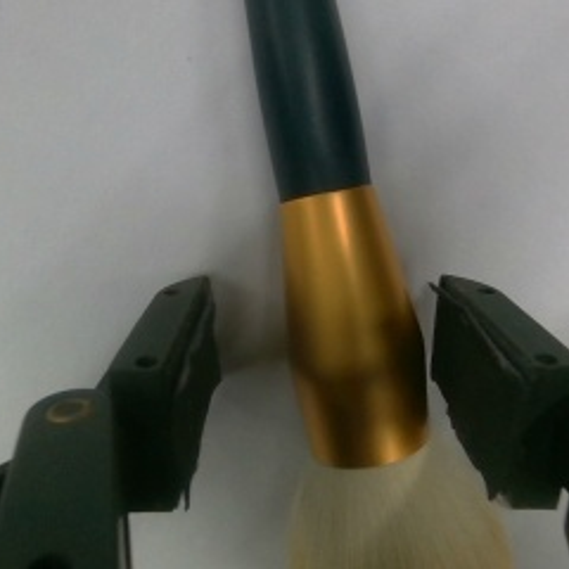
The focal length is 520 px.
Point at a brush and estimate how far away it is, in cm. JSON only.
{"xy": [392, 508], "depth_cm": 7.4}
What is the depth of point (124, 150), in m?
0.10
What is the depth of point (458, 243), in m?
0.11
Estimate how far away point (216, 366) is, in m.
0.09
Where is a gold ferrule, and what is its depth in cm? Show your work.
Position in the image: (356, 349)
Edges: (325, 193), (379, 463)
Apparent size = √((379 − 325)² + (463 − 193)²) = 275 px
Actual size ≈ 4.4 cm
Distance = focal length × actual size / apparent size = 520 × 4.4 / 275 = 8.3 cm
